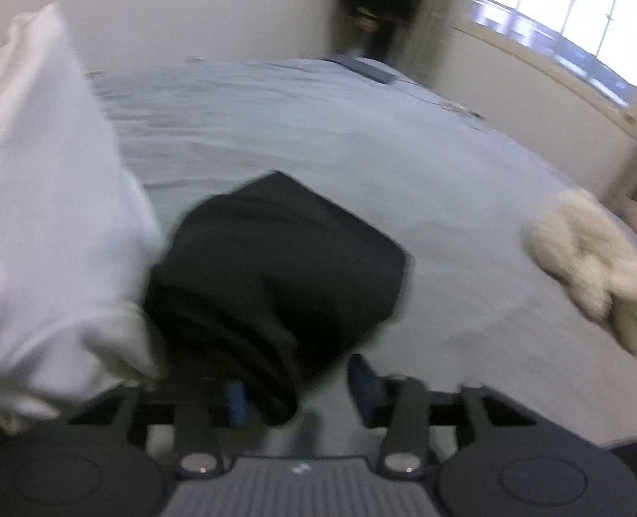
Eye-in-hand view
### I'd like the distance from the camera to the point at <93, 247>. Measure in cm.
Its depth is about 12.2 cm.

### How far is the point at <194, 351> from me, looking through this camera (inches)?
Maybe 6.0 in.

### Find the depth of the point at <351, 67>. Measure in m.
Somewhere near 1.114 m.

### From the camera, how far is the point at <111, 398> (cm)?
Roughly 8.1 cm from the viewpoint.

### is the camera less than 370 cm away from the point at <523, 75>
yes

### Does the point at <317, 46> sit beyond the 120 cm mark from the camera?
yes

